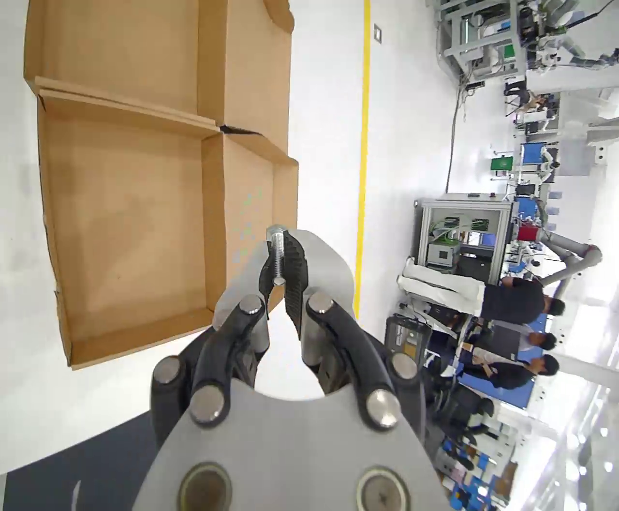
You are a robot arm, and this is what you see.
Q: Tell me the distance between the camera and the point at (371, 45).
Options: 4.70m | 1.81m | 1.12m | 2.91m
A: 1.81m
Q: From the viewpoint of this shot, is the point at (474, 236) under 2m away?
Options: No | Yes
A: No
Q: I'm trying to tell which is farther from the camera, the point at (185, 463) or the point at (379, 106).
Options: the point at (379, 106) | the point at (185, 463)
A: the point at (379, 106)
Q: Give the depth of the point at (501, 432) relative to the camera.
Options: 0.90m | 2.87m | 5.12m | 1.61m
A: 2.87m
